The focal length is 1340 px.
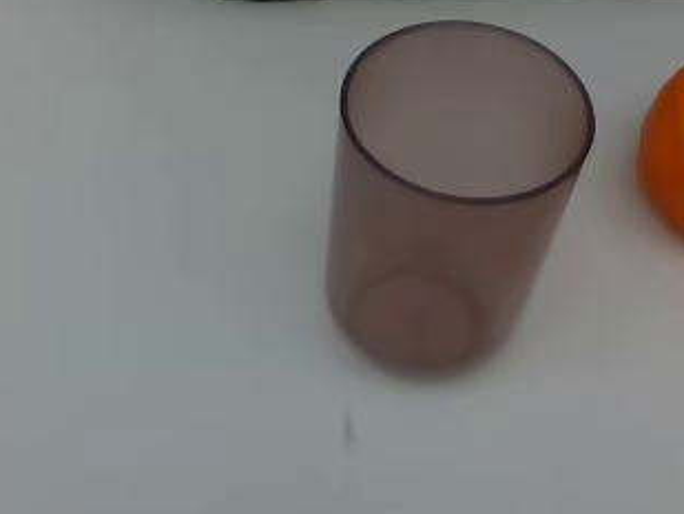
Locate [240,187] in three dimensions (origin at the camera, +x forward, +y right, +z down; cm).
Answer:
(47.3, -3.6, -2.5)

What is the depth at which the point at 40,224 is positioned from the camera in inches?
17.99

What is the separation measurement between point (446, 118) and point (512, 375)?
90mm

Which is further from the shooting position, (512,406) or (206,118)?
(206,118)

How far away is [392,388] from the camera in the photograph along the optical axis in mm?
429

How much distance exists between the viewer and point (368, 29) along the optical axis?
0.521 metres

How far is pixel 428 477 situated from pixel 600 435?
56mm

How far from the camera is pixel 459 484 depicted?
412 mm

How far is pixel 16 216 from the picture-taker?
1.503 feet

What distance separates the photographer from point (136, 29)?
51.3cm

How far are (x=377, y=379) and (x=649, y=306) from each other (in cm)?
9.5

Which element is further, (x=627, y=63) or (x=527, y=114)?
(x=627, y=63)

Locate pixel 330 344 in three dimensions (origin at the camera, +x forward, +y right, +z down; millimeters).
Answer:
(437, -4, 28)

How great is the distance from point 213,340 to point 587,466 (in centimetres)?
12.3

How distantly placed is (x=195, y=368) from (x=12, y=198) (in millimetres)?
95

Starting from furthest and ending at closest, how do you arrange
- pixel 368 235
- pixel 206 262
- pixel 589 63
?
pixel 589 63 → pixel 206 262 → pixel 368 235

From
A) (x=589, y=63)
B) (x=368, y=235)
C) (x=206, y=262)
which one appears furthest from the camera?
(x=589, y=63)

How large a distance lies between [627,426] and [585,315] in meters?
0.042

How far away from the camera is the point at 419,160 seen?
403 millimetres

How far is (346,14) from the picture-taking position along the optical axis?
0.525 metres

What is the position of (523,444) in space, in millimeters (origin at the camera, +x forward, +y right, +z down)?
(421, 56, 58)

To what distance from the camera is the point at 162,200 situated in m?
0.466

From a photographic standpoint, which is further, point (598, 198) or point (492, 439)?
point (598, 198)
